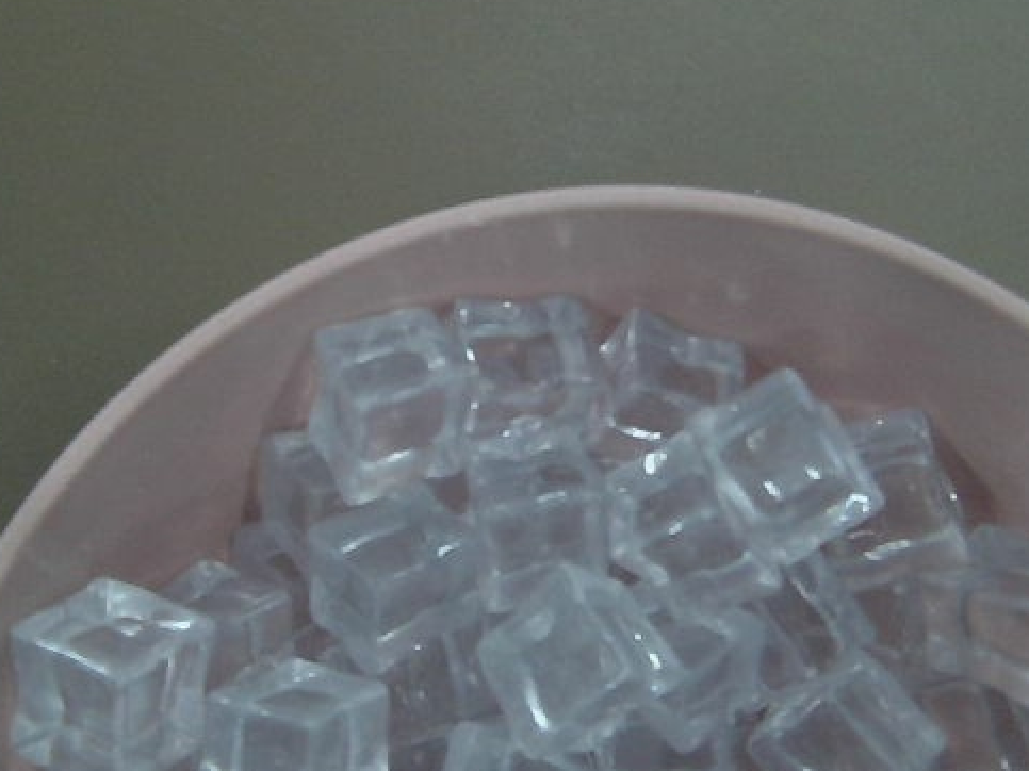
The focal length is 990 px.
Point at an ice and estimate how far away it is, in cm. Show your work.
Position in the image: (111, 663)
Edges: (16, 679), (200, 702)
Apparent span = sqrt((200 - 16)^2 + (702 - 679)^2) = 185 px
Real span ≈ 2.9 cm
Depth = focal length * real span / apparent span = 990 * 2.9 / 185 = 15.5 cm
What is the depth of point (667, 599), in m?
0.177
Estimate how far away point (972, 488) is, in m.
0.185
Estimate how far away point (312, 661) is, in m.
0.184
